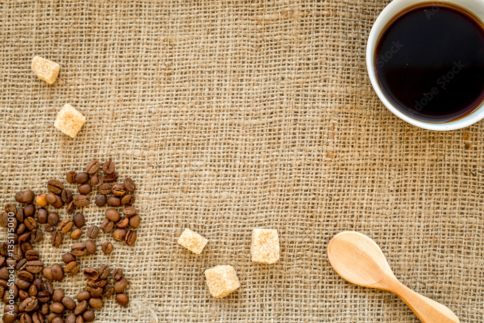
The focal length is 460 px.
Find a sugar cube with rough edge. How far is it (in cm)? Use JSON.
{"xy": [221, 280], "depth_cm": 27.2}
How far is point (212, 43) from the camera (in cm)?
29.1
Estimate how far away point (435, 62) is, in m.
0.257
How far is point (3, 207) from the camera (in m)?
0.291
